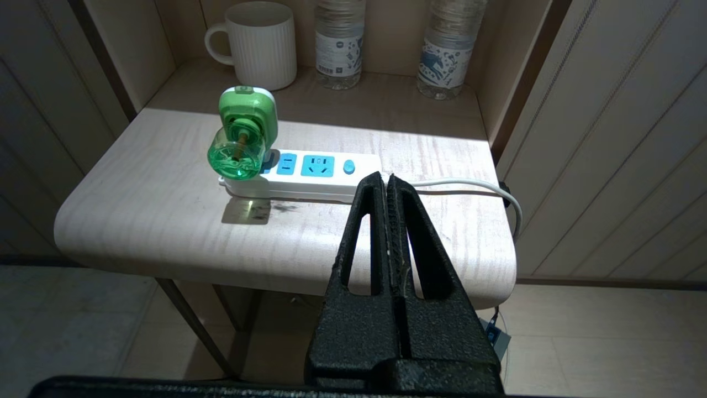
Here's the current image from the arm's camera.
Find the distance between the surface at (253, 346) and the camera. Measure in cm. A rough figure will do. 97
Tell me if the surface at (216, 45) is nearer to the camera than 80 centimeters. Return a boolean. true
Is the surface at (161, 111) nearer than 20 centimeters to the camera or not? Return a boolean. false
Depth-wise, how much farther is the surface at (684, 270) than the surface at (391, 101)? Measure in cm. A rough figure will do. 51
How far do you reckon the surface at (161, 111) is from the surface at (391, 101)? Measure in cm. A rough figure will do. 29
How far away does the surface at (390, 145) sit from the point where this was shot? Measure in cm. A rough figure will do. 41
